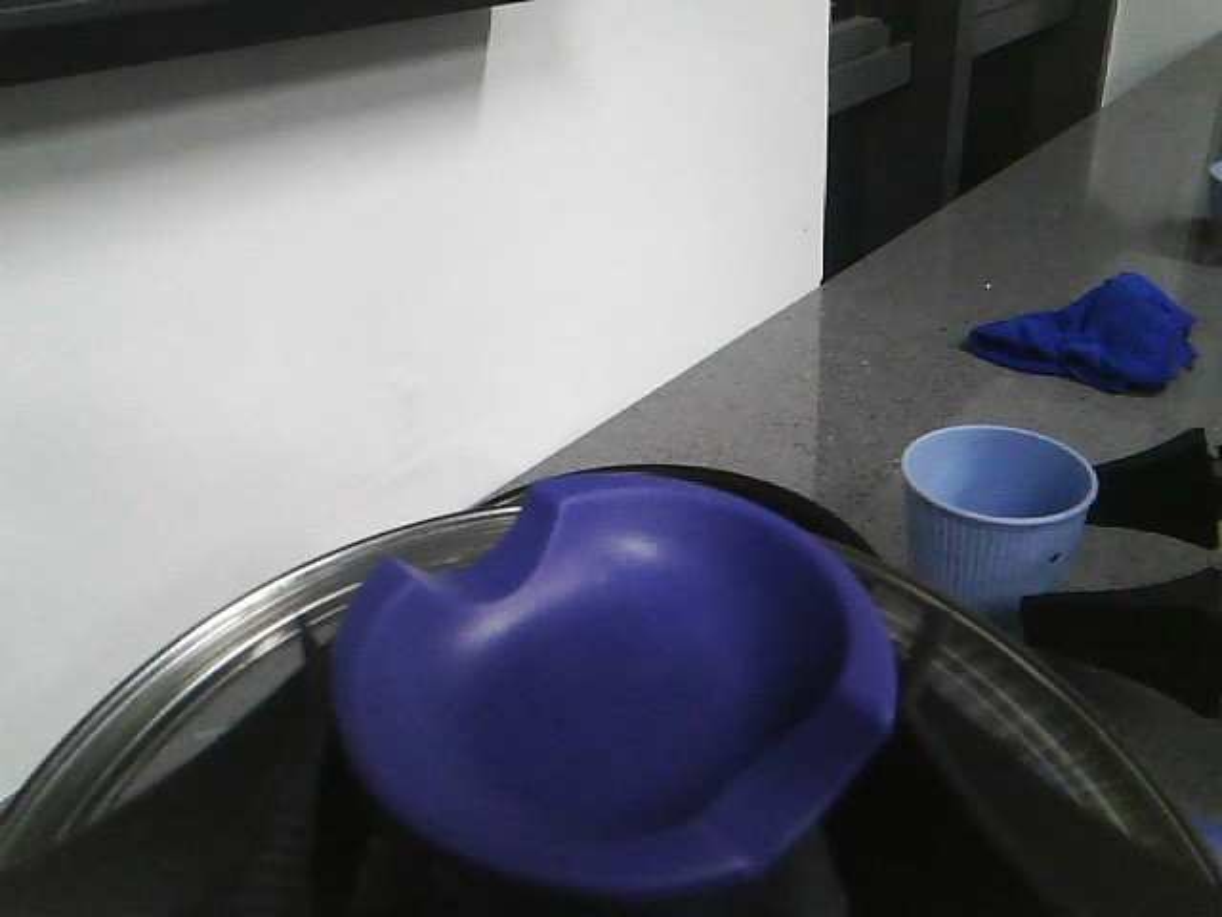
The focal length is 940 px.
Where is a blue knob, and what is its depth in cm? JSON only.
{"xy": [613, 686], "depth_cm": 9.6}
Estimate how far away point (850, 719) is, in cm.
8.3
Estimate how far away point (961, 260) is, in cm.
95.0
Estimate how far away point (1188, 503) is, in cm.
42.7
